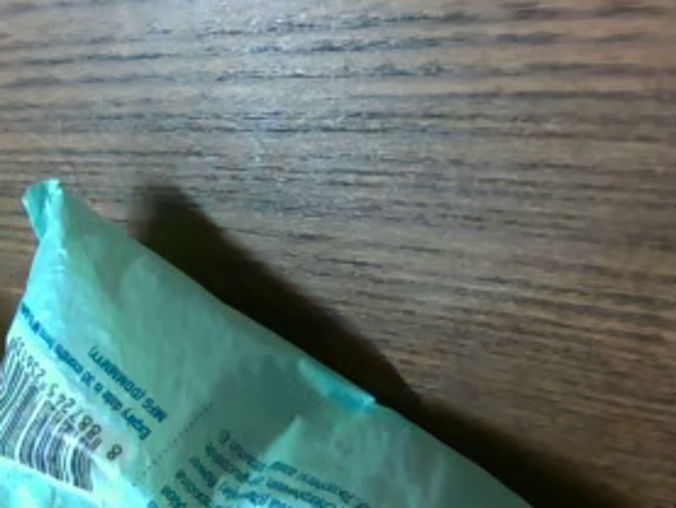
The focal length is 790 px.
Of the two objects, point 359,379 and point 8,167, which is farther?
point 8,167

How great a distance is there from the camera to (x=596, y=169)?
8.9cm

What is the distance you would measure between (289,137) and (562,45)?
3.6cm

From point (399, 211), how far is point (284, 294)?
2.1 cm

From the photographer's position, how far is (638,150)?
3.43 inches

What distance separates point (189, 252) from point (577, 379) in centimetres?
5.8

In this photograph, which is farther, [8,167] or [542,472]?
[8,167]

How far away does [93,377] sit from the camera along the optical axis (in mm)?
96

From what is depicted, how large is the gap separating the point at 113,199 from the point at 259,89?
1.29 inches

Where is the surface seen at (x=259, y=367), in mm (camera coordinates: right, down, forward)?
(-10, 14, 98)

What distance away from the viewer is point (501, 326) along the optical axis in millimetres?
97

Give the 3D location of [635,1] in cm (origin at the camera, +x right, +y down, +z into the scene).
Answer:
(3.0, -2.5, 8.5)

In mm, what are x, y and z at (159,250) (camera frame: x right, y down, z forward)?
(-28, -1, 121)

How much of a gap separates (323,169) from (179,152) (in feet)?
0.080

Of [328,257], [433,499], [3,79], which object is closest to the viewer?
[433,499]

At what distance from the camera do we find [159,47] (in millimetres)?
115

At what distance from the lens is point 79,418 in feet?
0.315

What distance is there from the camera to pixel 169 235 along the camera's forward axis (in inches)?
4.73

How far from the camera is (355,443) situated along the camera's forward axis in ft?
0.302

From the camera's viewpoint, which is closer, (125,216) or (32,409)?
(32,409)

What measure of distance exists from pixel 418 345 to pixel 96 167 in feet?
0.196

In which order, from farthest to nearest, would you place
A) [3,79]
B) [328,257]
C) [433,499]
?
[3,79] > [328,257] > [433,499]

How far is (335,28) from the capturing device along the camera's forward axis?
0.333ft
